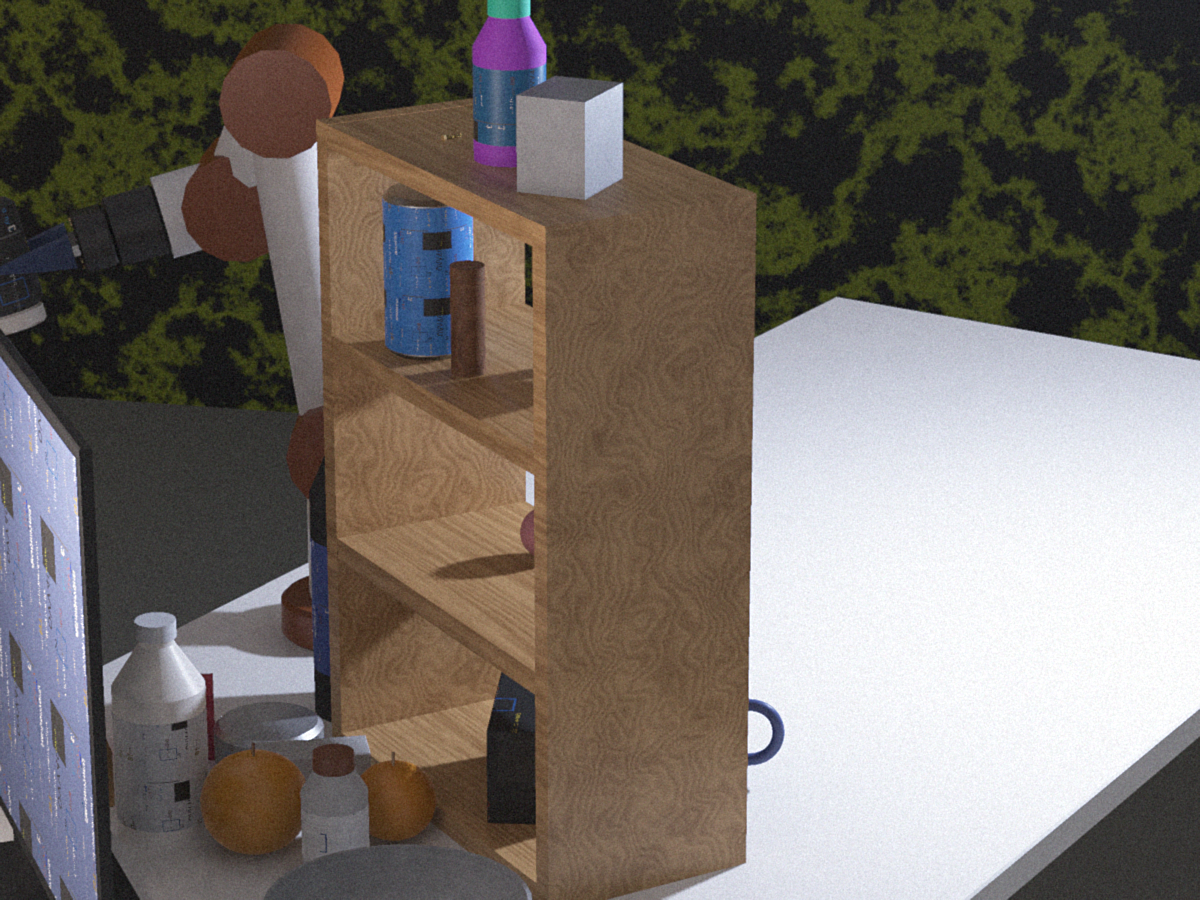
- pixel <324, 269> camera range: 8.8 ft
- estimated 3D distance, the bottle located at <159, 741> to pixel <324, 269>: 1.2 ft
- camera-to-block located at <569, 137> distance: 8.0 ft
